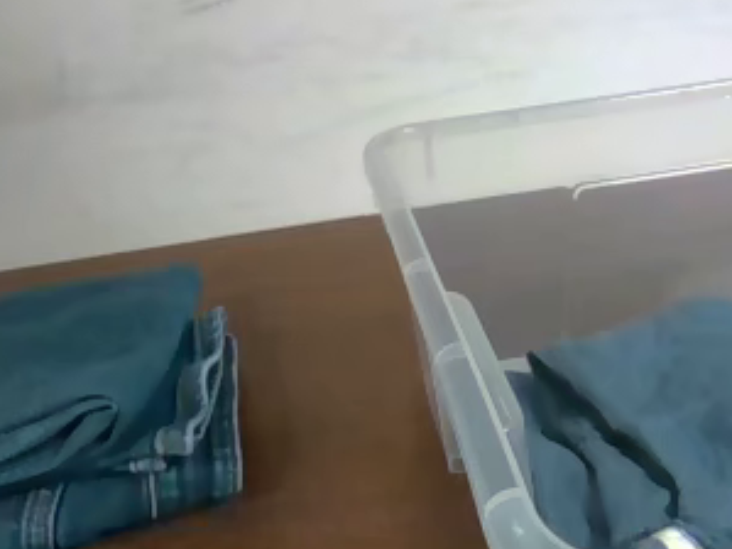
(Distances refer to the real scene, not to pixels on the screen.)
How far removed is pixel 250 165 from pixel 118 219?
113mm

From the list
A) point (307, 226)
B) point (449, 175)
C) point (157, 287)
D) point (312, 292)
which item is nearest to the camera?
point (449, 175)

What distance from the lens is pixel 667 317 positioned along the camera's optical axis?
37.5cm

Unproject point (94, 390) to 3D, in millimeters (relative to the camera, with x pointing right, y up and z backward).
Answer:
(-118, -51, -342)

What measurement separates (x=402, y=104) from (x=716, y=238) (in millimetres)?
275

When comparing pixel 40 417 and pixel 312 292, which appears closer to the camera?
pixel 40 417

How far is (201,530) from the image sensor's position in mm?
344

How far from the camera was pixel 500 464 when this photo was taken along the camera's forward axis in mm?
170

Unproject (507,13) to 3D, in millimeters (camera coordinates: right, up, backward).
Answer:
(102, 186, -588)

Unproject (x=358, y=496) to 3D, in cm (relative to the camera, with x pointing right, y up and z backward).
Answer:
(-0.3, -10.1, -35.4)

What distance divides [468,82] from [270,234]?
0.191m

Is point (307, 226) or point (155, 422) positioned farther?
point (307, 226)

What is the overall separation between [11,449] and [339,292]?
0.256 meters

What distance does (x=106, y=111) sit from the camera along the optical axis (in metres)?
0.594

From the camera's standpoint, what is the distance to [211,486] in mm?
343

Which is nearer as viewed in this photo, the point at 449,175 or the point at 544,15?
the point at 449,175

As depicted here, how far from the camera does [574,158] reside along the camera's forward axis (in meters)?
0.380

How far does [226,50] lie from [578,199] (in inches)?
12.05

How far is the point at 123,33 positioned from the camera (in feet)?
1.878

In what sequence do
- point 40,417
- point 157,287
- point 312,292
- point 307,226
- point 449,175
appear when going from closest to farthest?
point 40,417 → point 449,175 → point 157,287 → point 312,292 → point 307,226

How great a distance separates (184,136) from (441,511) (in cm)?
37.7

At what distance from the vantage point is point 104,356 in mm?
393

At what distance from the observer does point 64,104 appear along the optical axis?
23.17 inches
